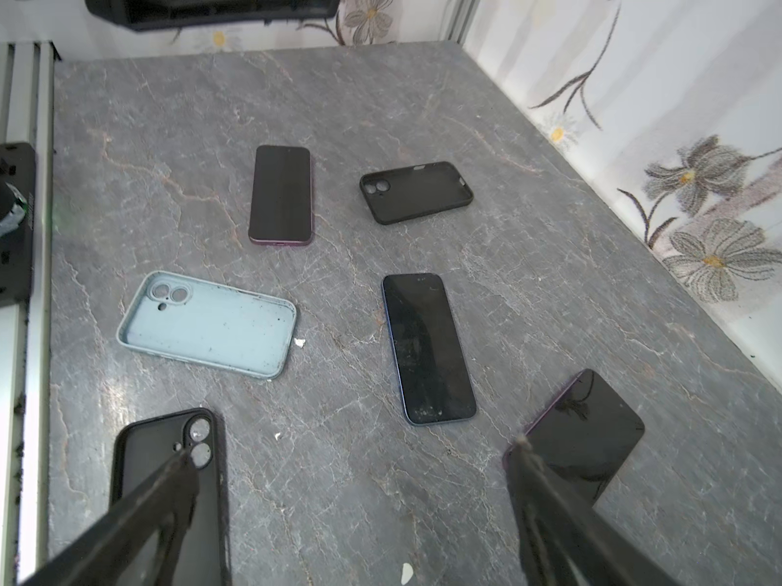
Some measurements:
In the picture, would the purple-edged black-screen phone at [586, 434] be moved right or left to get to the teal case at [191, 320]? left
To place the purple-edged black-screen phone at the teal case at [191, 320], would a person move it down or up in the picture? up
